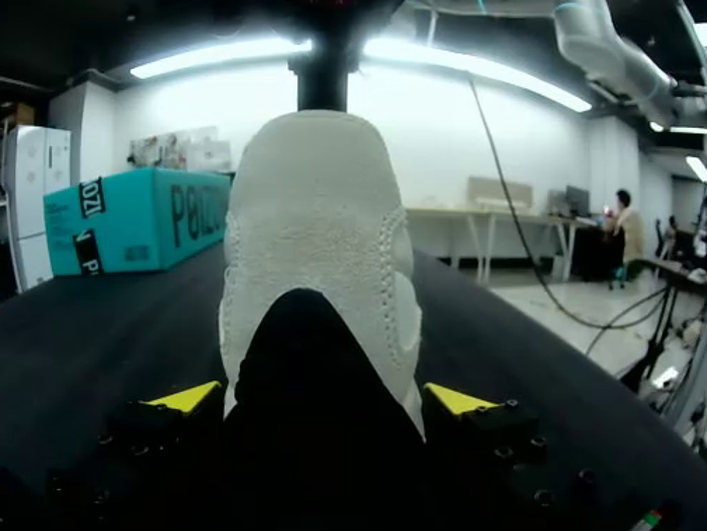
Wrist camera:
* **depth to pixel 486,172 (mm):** 3166
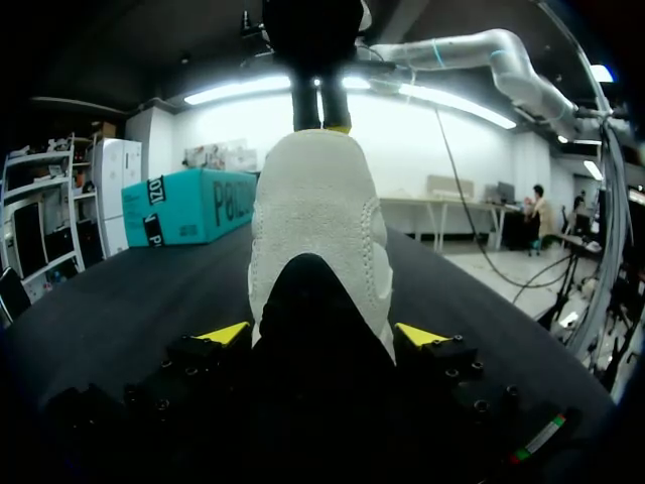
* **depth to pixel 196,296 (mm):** 187
